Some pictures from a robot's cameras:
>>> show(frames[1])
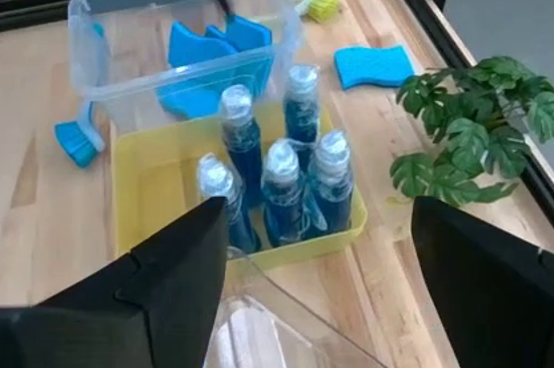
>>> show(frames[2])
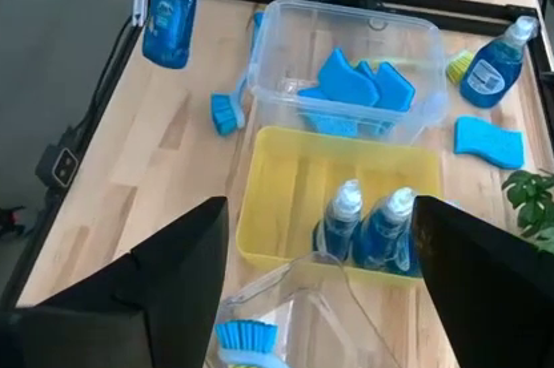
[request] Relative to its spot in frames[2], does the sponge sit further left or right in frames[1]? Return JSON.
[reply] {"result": "left"}
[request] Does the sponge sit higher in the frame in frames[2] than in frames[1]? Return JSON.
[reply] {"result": "no"}
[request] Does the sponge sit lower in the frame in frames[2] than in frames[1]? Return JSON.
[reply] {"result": "yes"}
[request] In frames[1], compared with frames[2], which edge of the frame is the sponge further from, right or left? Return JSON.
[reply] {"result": "right"}
